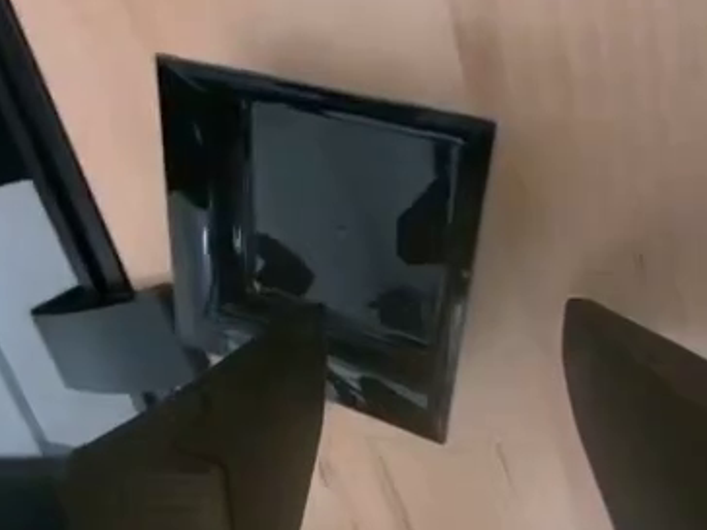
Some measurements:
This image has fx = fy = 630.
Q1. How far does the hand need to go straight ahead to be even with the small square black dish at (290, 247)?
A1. 0.006 metres

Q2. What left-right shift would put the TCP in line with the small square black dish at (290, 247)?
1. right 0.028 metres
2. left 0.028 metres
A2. 2

